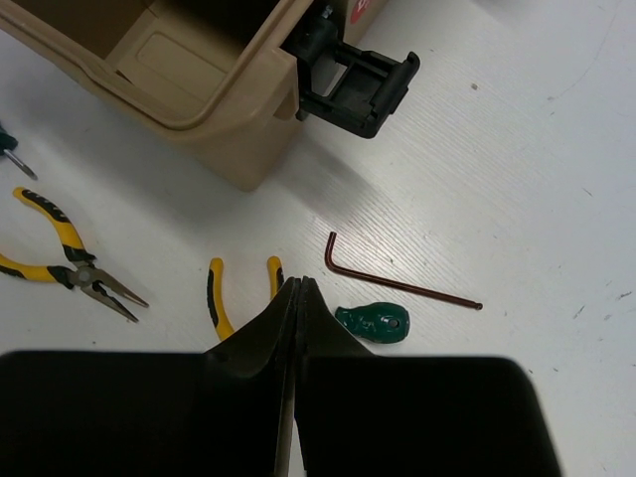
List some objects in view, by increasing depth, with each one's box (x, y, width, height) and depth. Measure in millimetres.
beige plastic toolbox: [0, 0, 419, 191], 192 mm
yellow black pliers: [208, 256, 76, 85], 330 mm
yellow black pliers: [0, 188, 148, 134], 340 mm
brown hex key: [325, 232, 158, 78], 343 mm
green screwdriver: [0, 124, 38, 56], 364 mm

